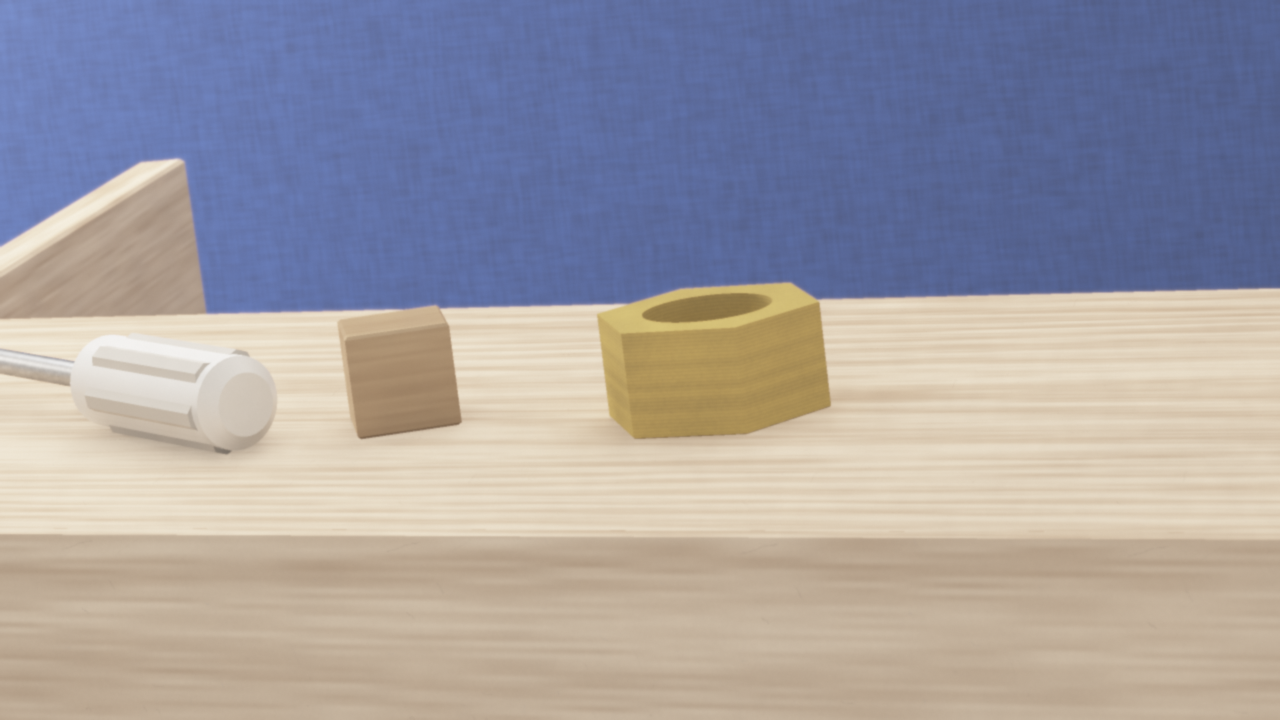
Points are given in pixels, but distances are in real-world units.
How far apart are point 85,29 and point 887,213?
1.048ft

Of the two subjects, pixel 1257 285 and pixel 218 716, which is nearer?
pixel 218 716

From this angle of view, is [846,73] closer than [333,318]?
No

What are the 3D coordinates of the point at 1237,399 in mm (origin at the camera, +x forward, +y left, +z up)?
(736, -108, -7)

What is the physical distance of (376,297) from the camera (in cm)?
154.7

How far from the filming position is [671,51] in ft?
4.889

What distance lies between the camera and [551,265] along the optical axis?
1.523 m

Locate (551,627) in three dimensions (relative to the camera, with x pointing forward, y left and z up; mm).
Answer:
(702, 15, -46)

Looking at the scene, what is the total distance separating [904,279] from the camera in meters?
1.485

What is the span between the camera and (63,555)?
744 mm

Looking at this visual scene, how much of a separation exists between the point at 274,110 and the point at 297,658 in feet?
2.726

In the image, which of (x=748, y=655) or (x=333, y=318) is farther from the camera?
(x=333, y=318)

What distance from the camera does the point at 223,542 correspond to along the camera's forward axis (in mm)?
728

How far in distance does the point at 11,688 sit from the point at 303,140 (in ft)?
2.616

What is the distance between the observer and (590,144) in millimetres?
1508

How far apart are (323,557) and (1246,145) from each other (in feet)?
2.540

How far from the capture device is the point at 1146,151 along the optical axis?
1.448 metres
